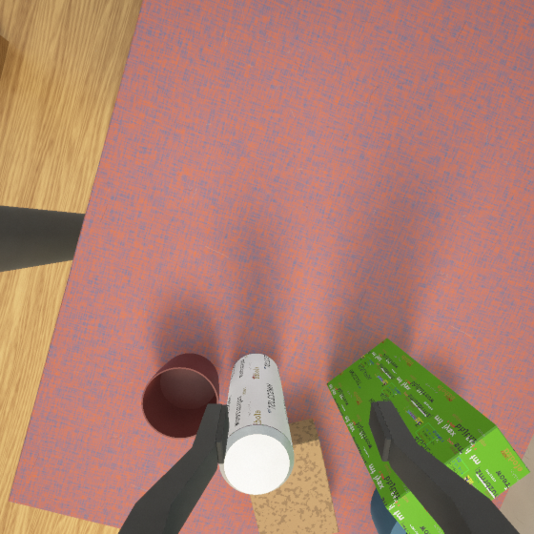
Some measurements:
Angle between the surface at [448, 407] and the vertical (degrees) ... 0°
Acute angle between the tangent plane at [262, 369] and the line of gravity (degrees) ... 0°
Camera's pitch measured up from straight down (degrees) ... 7°
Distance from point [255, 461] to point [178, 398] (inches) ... 6.2 inches
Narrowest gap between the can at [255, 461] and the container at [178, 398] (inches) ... 0.4 inches
